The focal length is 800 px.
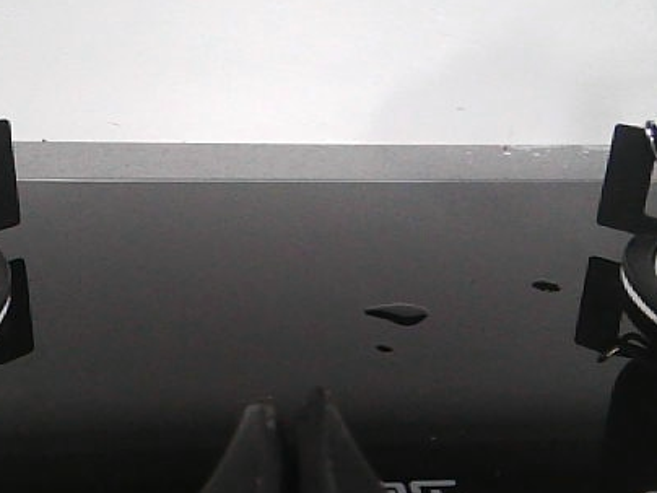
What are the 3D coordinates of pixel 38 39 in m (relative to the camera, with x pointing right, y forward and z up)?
(-0.185, 0.504, 0.132)

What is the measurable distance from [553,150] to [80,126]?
1.068 feet

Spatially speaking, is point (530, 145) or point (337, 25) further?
point (530, 145)

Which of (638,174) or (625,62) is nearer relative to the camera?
(638,174)

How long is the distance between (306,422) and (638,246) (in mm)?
305

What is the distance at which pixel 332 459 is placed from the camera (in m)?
0.10

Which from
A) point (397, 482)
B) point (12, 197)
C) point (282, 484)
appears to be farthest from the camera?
point (12, 197)

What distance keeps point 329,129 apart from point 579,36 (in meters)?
0.18

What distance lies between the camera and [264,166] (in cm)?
50.6

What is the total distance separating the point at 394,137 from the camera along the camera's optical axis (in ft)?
1.85

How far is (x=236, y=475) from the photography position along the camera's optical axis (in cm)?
9.0

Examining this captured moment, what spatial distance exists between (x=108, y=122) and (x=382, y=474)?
1.192 ft

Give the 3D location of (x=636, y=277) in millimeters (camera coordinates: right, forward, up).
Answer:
(130, 348, -13)

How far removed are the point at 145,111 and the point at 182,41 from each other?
0.175ft

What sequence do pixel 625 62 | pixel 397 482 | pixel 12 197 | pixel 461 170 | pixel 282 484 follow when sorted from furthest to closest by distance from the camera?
pixel 625 62
pixel 461 170
pixel 12 197
pixel 397 482
pixel 282 484

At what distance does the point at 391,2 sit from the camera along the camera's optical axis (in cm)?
52.5

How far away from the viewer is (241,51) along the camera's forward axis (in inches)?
20.64

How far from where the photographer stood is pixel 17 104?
0.52 metres

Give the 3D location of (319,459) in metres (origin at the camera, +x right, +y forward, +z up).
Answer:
(-0.001, 0.094, -0.025)

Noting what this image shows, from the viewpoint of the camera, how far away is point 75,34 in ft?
1.66

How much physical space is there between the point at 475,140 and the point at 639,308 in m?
0.25

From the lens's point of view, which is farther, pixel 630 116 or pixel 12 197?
pixel 630 116

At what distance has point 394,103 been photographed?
21.75 inches
